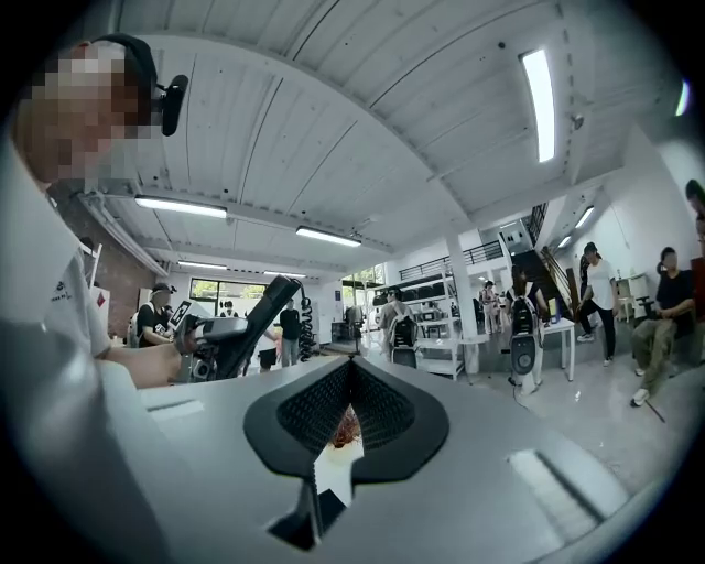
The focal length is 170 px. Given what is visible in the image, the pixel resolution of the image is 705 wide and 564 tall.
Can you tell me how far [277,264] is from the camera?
4212 millimetres

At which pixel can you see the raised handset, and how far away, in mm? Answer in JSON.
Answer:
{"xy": [266, 314], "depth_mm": 220}

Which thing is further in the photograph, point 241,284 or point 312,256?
point 241,284

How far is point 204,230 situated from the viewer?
98.58 inches

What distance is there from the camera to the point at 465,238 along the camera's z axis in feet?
25.007

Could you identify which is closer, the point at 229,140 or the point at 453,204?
the point at 229,140

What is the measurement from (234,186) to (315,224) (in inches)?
57.01

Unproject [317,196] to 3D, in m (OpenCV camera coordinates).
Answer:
(-0.502, -1.145, 2.208)

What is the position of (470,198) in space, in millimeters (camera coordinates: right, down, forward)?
(1955, -1301, 2281)

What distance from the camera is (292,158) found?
1525 millimetres

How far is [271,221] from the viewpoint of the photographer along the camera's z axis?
2361 millimetres

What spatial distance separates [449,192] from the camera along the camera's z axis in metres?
1.977

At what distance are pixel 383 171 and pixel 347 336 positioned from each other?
493.7cm

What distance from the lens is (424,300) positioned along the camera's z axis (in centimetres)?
289.0

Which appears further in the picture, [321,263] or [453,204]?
[321,263]

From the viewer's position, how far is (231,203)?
1992 millimetres

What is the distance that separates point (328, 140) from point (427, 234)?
2.811 metres

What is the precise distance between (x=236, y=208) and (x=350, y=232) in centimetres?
210.6
